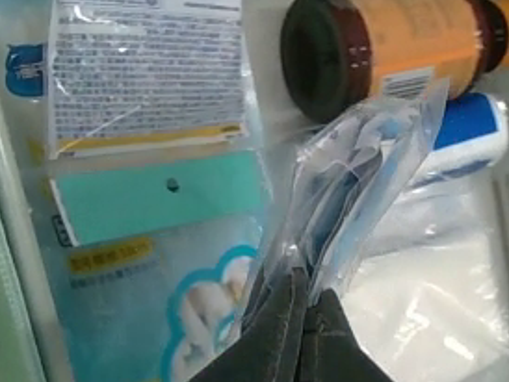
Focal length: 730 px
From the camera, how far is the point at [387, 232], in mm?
280
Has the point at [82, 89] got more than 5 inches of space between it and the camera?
yes
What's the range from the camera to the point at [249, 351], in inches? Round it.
4
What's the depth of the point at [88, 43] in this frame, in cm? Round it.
21
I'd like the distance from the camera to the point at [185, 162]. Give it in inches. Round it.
9
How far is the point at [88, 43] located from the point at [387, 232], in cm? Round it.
13
